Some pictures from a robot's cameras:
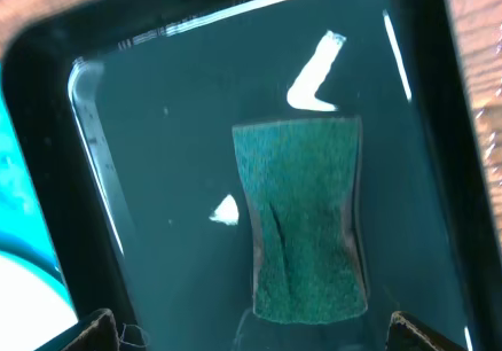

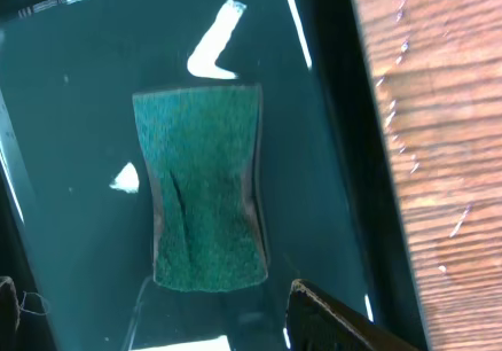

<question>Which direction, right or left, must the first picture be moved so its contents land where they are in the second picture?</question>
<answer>left</answer>
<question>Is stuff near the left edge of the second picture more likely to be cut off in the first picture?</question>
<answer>no</answer>
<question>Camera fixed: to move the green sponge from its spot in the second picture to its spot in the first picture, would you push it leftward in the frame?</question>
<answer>no</answer>
